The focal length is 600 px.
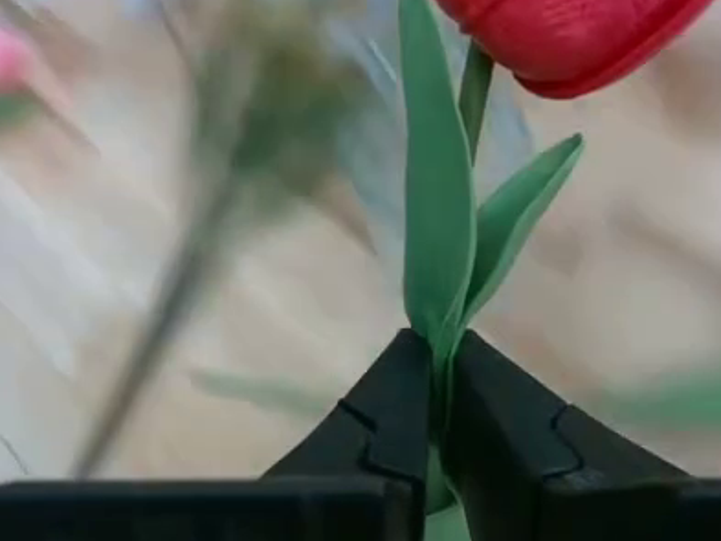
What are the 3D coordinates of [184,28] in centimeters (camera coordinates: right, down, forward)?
(-10.5, -14.5, 35.9)

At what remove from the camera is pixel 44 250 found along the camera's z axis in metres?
0.308

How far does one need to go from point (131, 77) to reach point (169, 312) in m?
0.154

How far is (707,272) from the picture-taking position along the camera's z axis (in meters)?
0.242

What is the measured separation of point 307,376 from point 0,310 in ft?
0.523

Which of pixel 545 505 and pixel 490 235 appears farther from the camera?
pixel 490 235

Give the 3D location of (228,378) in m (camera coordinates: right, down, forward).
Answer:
(-0.056, 0.046, 0.262)

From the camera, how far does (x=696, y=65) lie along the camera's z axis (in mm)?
284

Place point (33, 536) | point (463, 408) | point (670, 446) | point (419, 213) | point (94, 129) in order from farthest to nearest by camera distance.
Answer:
point (94, 129), point (670, 446), point (419, 213), point (463, 408), point (33, 536)

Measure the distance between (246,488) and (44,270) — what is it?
1.004ft

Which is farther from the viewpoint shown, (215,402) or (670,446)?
(215,402)

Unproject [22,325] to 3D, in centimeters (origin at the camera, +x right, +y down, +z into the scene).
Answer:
(-16.0, 2.6, 29.2)

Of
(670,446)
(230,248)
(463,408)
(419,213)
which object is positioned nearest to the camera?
(463,408)

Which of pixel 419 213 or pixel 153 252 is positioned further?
pixel 153 252

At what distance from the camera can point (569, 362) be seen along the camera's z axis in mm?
238

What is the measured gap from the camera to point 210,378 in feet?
0.865

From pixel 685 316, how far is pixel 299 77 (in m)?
0.225

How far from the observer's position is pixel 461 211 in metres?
0.101

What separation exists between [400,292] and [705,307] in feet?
0.414

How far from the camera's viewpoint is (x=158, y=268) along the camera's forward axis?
0.958 feet

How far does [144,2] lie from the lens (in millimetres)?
375

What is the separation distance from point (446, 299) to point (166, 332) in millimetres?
204

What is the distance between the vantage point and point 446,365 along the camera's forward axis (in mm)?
94
